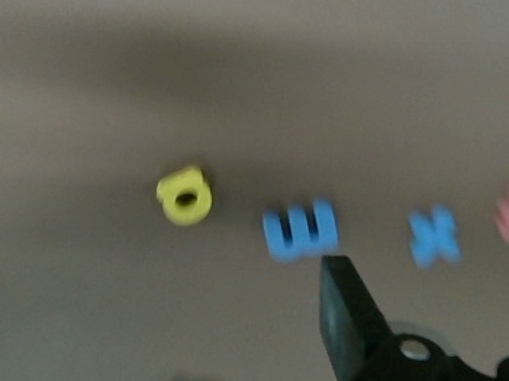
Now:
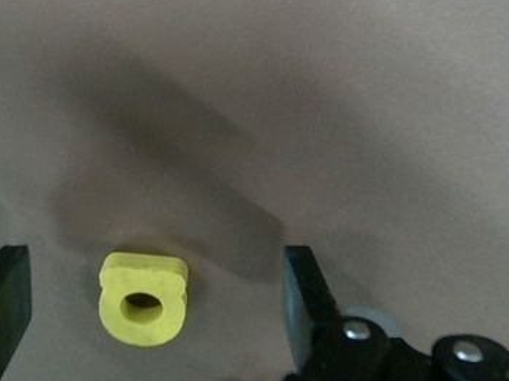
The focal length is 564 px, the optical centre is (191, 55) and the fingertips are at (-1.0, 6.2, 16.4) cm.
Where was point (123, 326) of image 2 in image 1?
[182, 215]
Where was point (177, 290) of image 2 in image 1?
[205, 188]
